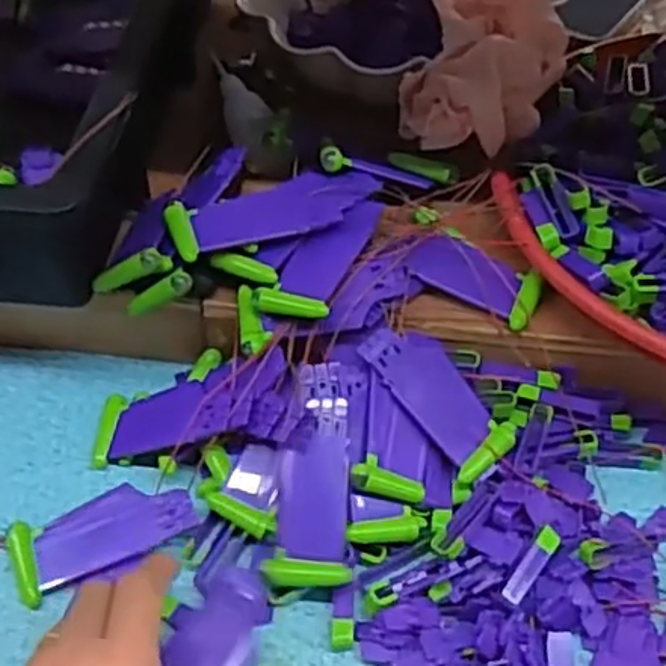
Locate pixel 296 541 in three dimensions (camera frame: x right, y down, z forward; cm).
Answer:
(-1.7, 10.1, 41.7)

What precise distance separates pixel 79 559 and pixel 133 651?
4.10 inches

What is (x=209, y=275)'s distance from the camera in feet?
1.539

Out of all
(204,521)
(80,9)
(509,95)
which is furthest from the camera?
(80,9)

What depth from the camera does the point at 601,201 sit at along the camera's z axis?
1.513ft

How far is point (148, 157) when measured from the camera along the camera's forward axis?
0.546m

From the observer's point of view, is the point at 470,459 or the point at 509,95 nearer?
the point at 470,459

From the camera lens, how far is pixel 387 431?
17.02 inches

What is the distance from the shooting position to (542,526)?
419 millimetres

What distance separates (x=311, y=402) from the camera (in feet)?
1.432

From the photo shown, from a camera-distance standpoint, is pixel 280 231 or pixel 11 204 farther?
pixel 280 231

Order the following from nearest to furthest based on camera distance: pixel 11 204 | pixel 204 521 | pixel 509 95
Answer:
pixel 11 204, pixel 204 521, pixel 509 95

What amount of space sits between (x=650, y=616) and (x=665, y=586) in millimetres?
21

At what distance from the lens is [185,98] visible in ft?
1.944

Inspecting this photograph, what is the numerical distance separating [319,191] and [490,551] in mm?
215

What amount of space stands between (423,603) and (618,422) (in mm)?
159

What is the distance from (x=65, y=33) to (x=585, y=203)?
0.391 m

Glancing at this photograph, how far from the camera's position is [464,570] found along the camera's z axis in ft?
1.351

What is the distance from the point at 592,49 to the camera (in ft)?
1.848

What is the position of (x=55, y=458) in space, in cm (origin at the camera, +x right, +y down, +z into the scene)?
(-15.1, 6.9, 48.0)

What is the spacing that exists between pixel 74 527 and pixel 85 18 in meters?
0.381

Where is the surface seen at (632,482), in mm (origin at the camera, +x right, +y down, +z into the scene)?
(163, 82, 463)

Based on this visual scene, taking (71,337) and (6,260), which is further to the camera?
(71,337)
